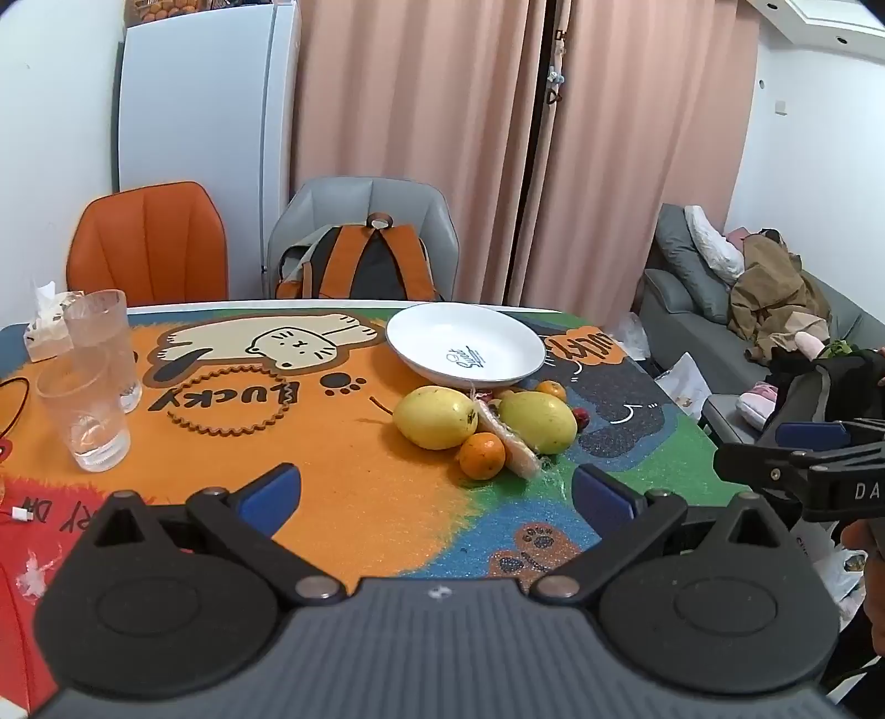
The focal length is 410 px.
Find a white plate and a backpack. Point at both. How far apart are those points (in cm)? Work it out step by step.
White plate: at (456, 345), depth ≈ 56.1 cm
Backpack: at (373, 260), depth ≈ 88.8 cm
Offset across the image ≈ 26.8 cm
Depth offset = 88.8 − 56.1 = 32.7 cm
Total distance = √(offset across the image² + depth offset²) = √(26.8² + 32.7²) = 42.3 cm
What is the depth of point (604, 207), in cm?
176.1
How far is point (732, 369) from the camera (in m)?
1.443
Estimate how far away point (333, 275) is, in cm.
85.0
